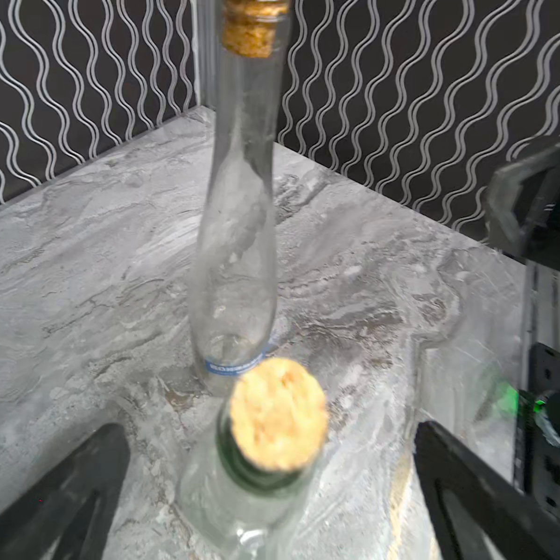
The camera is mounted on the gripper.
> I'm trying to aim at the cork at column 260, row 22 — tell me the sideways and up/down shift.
It needs 0.005 m left and 0.110 m up.
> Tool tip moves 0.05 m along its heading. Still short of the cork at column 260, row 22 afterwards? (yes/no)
yes
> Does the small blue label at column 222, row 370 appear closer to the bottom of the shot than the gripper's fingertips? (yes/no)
No.
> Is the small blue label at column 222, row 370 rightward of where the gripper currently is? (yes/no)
no
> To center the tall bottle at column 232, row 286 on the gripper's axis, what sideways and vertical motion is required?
The alignment correction needed for the tall bottle at column 232, row 286 in the gripper frame is 0.028 m left and 0.020 m down.
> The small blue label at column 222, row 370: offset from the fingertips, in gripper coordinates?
Move 0.045 m left, 0.115 m down and 0.145 m forward.
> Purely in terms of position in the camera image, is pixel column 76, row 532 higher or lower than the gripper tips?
Pixel column 76, row 532 is lower in the camera image.
